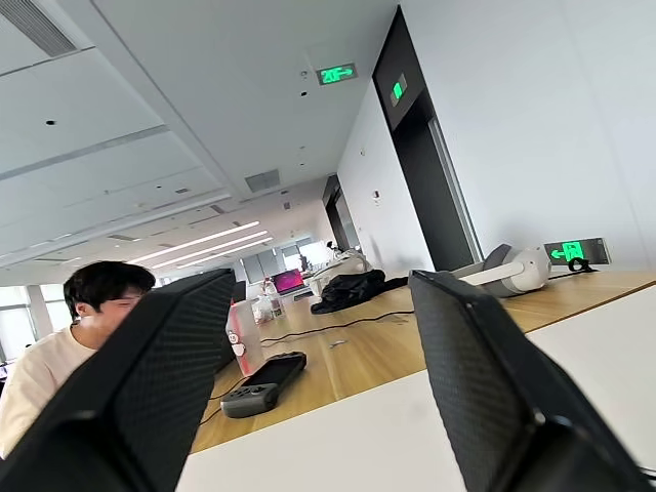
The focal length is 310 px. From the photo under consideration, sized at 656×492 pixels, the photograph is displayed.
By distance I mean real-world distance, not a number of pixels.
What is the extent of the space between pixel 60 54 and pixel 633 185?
2.858 m

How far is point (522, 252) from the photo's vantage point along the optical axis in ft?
2.173

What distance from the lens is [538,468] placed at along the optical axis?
49mm

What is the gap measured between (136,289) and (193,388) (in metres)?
0.987

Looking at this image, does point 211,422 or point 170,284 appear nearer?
point 170,284

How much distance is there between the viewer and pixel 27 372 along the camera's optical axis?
81.3 cm

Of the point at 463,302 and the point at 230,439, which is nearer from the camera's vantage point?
the point at 463,302

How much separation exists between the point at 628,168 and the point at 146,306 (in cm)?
155.0

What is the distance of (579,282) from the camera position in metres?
0.617

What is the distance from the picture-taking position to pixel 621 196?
45.10 inches

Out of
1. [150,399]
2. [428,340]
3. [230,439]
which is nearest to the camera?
[150,399]

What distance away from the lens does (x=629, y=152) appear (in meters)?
1.074

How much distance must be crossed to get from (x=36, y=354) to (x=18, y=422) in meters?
0.178

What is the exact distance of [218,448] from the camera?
43.5 cm

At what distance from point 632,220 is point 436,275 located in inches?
59.68

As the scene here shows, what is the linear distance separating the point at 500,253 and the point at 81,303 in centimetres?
109.0

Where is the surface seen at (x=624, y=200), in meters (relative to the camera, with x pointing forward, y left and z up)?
(1.142, -1.095, 0.230)

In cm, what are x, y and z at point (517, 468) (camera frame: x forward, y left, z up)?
(5.2, -3.1, -3.5)

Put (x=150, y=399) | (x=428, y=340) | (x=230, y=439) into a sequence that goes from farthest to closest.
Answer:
1. (x=230, y=439)
2. (x=428, y=340)
3. (x=150, y=399)

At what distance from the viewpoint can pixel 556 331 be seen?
44.7 centimetres

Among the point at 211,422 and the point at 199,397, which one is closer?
the point at 199,397

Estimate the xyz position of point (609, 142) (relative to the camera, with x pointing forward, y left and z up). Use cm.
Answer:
(113.3, -103.0, 43.9)

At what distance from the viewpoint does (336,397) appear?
0.475 metres
